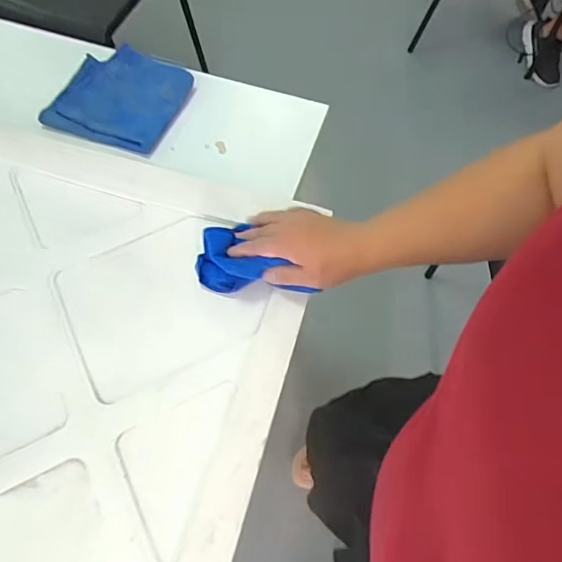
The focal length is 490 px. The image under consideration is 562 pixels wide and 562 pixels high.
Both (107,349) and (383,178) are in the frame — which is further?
(383,178)

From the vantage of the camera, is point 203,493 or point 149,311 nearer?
point 203,493

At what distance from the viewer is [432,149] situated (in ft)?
6.783

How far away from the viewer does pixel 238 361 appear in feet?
1.610

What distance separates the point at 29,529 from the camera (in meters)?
0.417

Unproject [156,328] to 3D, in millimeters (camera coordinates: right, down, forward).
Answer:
(-127, 48, 504)

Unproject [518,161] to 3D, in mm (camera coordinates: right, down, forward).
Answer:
(175, -88, 364)

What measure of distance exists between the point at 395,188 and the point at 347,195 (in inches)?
8.34

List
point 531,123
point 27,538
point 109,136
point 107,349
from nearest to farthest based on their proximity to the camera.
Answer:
point 27,538 → point 107,349 → point 109,136 → point 531,123

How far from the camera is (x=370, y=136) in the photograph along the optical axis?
2062mm

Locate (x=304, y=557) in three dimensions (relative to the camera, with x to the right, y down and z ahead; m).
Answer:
(0.052, 0.617, 1.104)

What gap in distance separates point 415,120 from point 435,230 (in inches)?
68.47

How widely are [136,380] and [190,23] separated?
1.410 m

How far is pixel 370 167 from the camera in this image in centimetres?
212.5

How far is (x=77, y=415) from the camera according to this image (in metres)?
0.459

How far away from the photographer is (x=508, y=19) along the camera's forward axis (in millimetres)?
1937

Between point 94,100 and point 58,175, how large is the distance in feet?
0.462

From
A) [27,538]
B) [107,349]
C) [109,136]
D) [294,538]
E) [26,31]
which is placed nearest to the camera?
[27,538]

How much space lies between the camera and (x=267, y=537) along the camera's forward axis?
1.122 meters

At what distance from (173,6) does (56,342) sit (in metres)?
1.340

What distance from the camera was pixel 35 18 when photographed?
4.354ft

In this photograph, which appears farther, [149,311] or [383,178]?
[383,178]

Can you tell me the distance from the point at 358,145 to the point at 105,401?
5.973ft
